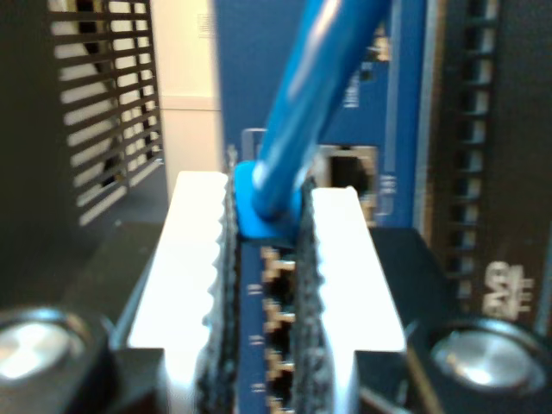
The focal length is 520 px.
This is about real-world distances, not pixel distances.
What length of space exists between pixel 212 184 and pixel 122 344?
0.046 m

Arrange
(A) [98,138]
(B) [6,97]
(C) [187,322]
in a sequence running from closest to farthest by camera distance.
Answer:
(C) [187,322]
(B) [6,97]
(A) [98,138]

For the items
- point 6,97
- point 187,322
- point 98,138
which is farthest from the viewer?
point 98,138

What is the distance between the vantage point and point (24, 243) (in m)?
0.318

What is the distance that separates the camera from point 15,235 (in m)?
0.308

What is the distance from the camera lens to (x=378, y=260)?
8.6cm

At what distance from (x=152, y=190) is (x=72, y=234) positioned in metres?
0.168

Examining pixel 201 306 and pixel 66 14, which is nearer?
pixel 201 306

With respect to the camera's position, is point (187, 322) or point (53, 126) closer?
point (187, 322)

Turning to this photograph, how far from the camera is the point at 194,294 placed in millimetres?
76

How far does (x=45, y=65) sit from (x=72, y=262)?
136mm

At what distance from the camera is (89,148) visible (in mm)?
397

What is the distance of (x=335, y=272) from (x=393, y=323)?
14mm

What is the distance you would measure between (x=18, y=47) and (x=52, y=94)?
4.2 centimetres

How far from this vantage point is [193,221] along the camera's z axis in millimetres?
94

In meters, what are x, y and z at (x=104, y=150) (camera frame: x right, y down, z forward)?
(-0.142, -0.044, 0.423)

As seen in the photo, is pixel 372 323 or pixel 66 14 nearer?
pixel 372 323

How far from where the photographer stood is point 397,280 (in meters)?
0.081

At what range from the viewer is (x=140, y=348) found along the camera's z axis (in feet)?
0.216

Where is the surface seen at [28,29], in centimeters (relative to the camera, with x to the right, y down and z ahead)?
(-15.1, -10.5, 31.5)

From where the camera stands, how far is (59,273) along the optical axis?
0.358 m

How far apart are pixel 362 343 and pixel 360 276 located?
0.050 ft

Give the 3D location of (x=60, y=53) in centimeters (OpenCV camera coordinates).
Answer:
(-14.7, -10.1, 35.2)
